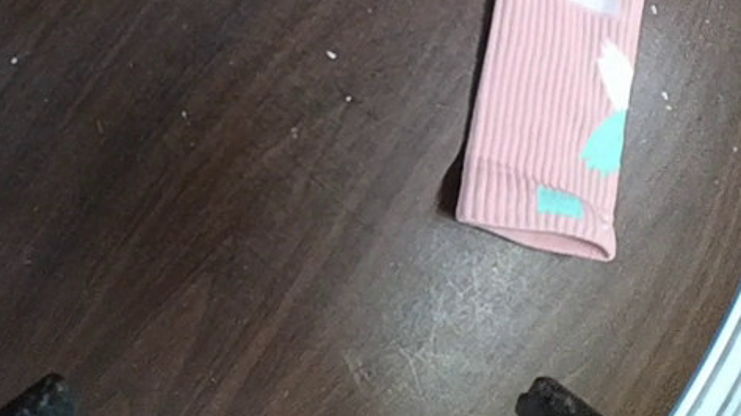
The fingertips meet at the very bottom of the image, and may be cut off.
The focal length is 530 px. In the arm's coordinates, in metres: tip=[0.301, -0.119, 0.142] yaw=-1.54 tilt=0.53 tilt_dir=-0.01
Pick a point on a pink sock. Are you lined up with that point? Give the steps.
Pink sock: at (545, 149)
Spot straight below the gripper: (290, 295)
Offset right in the image: about 0.121 m
Offset up in the image: about 0.065 m
Image right, in the arm's axes = (cos(yaw), sin(yaw)) = (cos(-1.54), sin(-1.54)) = (0.031, -1.000)
Image up, in the arm's axes = (-sin(yaw), cos(yaw)) = (1.000, 0.031)
Move = offset right * image right + offset up * image up = 0.121 * (0.031, -1.000) + 0.065 * (1.000, 0.031) = (0.069, -0.119) m
New position = tip + move = (0.301, -0.119) + (0.069, -0.119) = (0.370, -0.238) m
Length of the move = sqrt(0.069^2 + (-0.119)^2) = 0.138 m
Lined up (within 0.02 m)? 0.138 >= 0.02, so no
